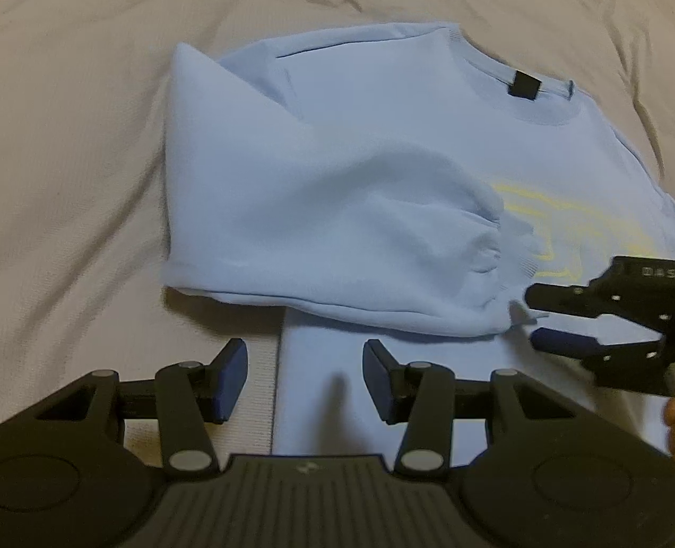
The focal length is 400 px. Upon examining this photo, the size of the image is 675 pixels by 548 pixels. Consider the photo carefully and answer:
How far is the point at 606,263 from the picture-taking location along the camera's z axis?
1.001ft

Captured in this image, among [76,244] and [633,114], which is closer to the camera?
[76,244]

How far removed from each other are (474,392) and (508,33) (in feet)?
1.468

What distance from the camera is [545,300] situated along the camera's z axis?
22.6 centimetres

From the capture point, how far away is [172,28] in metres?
0.251

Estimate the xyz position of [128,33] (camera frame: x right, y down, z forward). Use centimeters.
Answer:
(-16.4, -19.1, 23.8)

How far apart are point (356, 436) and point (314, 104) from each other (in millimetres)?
224

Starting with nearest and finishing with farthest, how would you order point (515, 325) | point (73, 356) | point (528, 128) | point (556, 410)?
point (556, 410) < point (73, 356) < point (515, 325) < point (528, 128)

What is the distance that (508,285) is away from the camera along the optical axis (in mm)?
258

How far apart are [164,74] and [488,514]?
0.303 metres

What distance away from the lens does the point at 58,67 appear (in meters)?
0.215

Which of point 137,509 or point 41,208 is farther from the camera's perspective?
point 41,208

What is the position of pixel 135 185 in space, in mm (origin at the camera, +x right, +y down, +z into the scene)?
(-124, -53, 215)

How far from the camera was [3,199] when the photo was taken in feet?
0.611

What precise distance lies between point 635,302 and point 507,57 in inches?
11.98

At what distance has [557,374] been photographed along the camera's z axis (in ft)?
0.824

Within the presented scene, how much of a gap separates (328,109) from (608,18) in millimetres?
614

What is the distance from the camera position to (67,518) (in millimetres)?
39

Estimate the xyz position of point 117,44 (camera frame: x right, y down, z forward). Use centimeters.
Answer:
(-16.9, -17.8, 23.3)

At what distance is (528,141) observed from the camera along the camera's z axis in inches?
12.66

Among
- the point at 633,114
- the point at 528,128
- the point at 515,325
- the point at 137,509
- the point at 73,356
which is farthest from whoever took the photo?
the point at 633,114

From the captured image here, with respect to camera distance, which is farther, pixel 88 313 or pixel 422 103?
pixel 422 103

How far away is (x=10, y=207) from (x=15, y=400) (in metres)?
0.122
